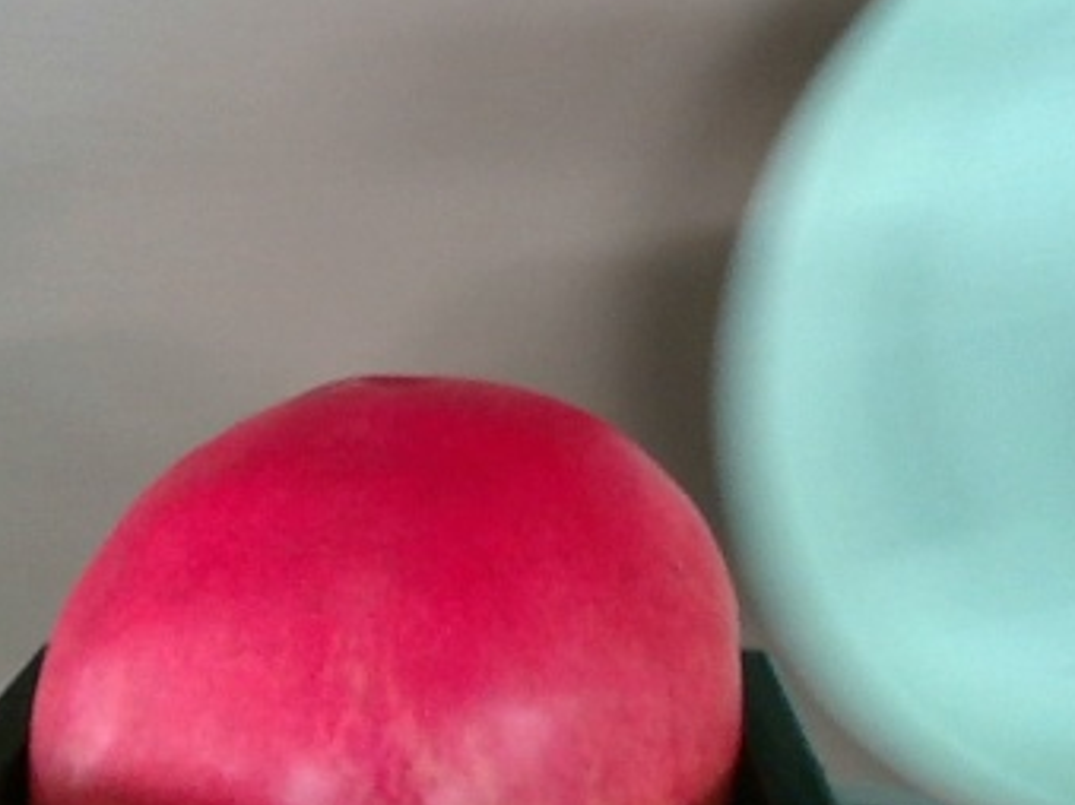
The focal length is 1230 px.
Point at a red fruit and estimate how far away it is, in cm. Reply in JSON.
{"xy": [385, 724], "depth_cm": 11.2}
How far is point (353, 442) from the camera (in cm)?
13.5
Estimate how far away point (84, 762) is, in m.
0.116
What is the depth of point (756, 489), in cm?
24.6
